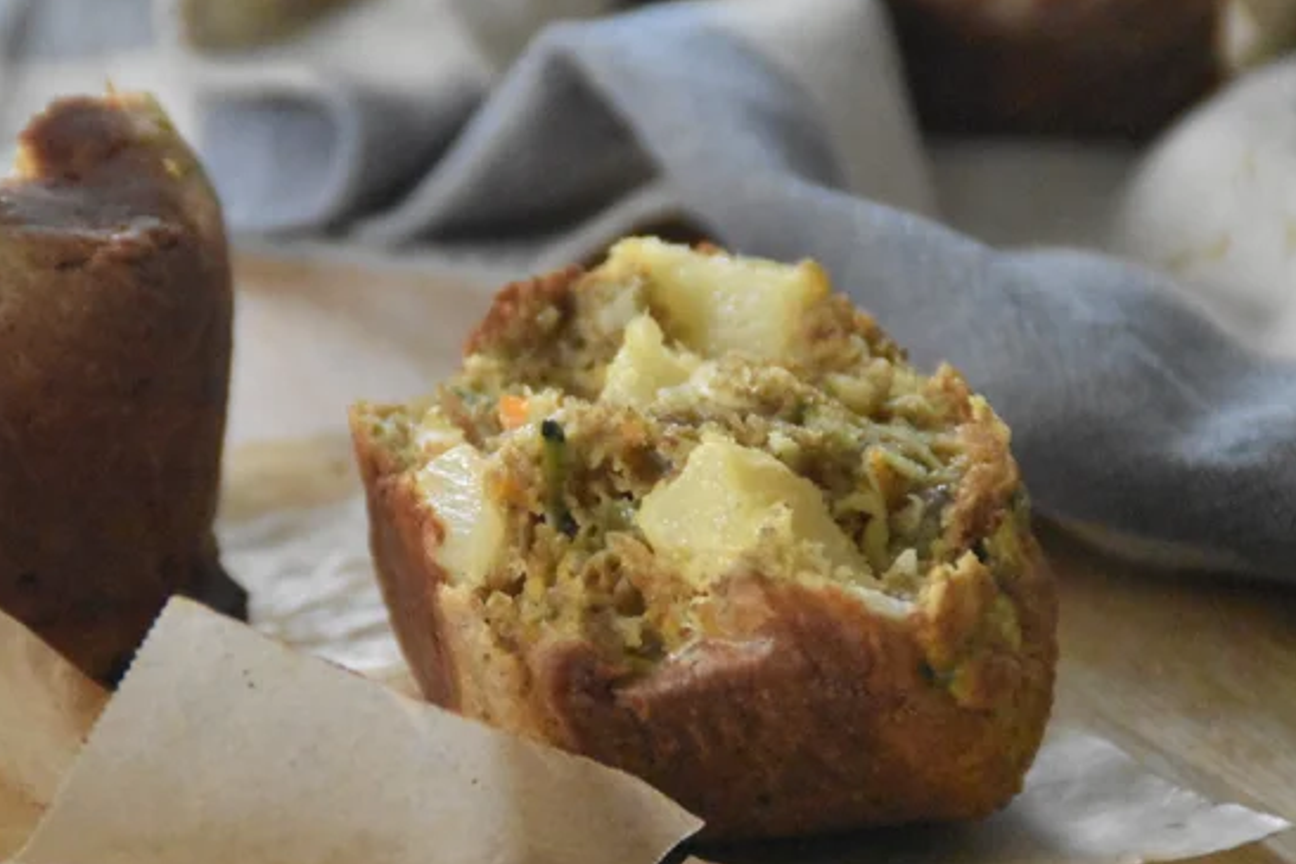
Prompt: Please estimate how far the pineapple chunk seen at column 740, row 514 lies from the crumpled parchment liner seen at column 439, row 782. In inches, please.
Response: 1.5 inches.

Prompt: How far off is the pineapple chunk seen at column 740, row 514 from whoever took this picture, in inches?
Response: 12.2 inches.

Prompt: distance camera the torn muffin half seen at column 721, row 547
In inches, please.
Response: 12.1 inches.

